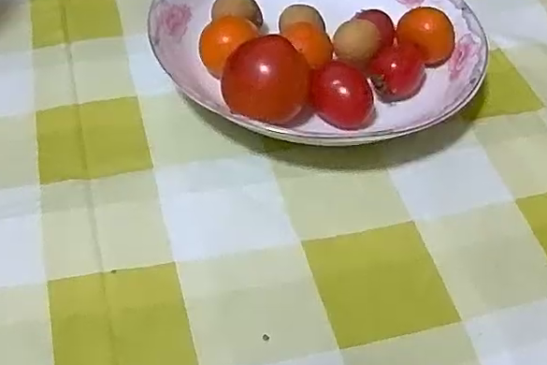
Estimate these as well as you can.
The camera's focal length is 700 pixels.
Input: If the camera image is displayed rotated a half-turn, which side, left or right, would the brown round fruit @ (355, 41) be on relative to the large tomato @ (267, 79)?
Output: left
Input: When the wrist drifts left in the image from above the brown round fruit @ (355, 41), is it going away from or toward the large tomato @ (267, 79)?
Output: toward
